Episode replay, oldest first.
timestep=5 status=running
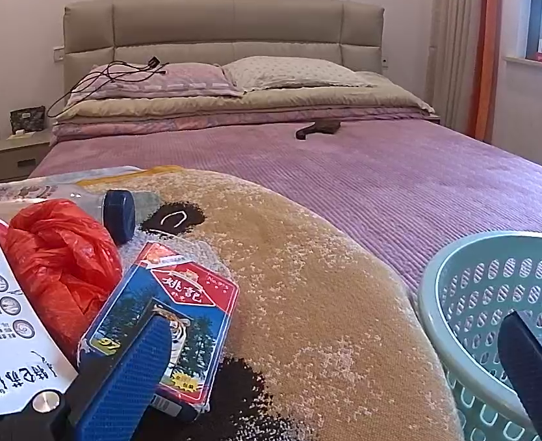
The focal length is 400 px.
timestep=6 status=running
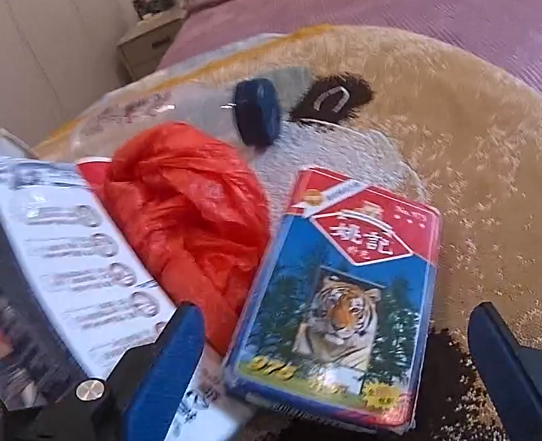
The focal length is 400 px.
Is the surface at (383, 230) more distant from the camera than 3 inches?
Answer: Yes
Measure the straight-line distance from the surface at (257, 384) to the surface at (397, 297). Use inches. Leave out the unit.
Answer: 2.1
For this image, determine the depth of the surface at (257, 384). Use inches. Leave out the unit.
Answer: 4.1
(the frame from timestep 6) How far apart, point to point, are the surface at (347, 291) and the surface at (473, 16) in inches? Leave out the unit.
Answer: 32.4
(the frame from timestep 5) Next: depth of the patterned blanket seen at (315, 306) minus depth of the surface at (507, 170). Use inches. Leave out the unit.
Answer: -34.9
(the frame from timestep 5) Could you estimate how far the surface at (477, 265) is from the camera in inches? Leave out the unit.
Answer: 13.4
